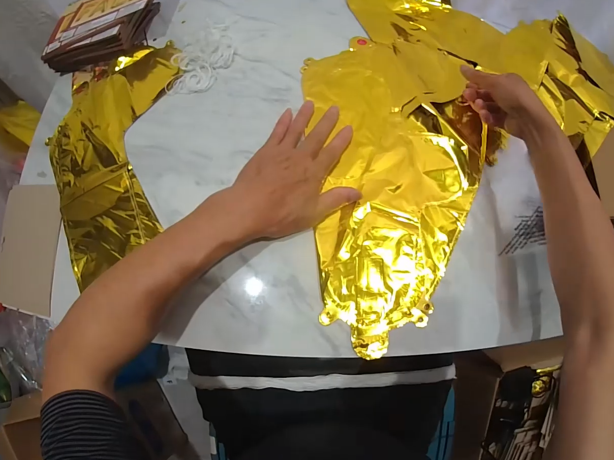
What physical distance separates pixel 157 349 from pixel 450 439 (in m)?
0.82

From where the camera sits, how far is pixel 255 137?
37.3 centimetres

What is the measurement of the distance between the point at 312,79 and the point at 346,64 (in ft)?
0.20

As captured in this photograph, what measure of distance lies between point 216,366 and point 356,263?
0.29 metres

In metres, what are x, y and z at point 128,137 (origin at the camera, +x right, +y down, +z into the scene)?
(-0.251, -0.131, 0.374)

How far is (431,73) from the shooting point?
39.3cm

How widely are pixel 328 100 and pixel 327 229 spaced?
0.18 m

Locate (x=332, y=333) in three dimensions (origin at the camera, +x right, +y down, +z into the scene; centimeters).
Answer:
(2.8, 11.1, 32.1)

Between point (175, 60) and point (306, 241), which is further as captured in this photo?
point (175, 60)

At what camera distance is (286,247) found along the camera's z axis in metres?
0.34

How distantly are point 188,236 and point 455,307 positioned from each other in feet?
0.99

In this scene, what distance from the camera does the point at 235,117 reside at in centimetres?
38.2

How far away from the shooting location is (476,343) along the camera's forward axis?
0.32 m

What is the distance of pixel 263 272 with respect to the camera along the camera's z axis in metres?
0.34

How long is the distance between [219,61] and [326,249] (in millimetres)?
314

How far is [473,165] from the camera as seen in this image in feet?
1.20

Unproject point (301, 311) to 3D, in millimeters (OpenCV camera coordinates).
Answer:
(-5, 86, 325)

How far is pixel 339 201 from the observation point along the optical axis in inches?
13.39

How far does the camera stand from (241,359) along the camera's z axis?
1.464ft
